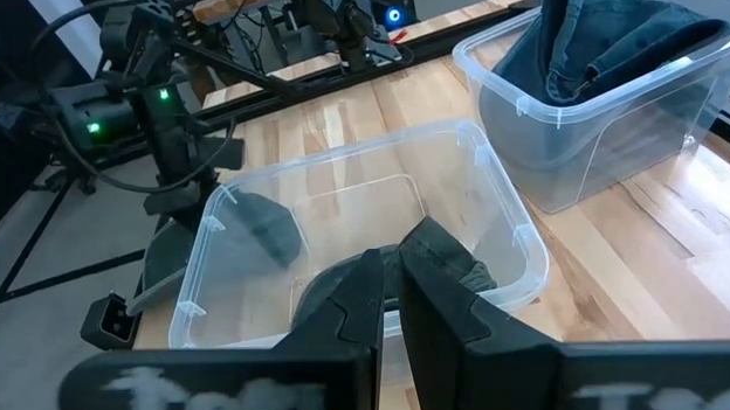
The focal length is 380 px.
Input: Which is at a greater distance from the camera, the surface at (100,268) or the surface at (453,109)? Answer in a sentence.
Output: It would be the surface at (100,268).
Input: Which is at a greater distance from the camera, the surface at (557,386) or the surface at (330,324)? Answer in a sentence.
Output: It would be the surface at (330,324).
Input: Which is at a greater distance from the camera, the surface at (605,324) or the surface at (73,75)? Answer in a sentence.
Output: It would be the surface at (73,75).
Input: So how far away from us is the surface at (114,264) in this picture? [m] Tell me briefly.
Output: Looks like 1.866 metres.
